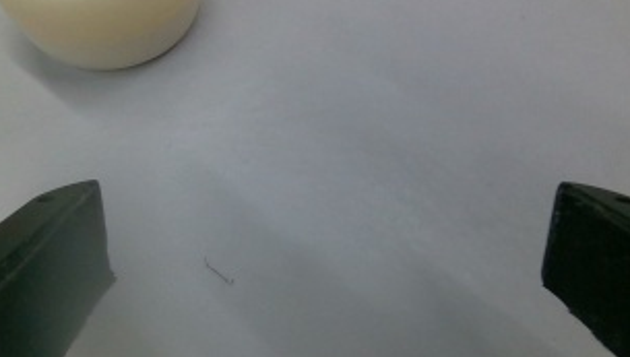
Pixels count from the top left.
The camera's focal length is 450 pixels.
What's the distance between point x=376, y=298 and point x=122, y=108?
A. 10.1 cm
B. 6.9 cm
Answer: A.
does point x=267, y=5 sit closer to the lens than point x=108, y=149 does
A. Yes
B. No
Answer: B.
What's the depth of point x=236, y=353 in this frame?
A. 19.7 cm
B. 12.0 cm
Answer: B.
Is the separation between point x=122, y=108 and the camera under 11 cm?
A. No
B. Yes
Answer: A.
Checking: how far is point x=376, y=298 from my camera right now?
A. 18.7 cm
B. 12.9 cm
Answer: B.
